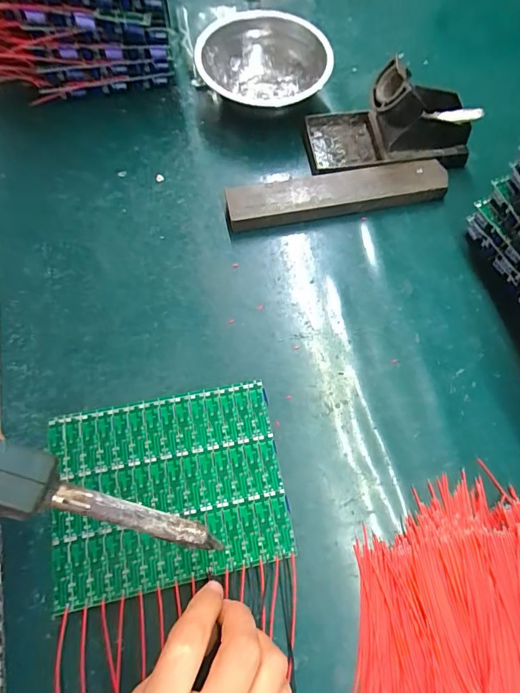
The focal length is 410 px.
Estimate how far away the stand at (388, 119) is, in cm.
38.0
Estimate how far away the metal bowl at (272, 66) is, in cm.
41.4
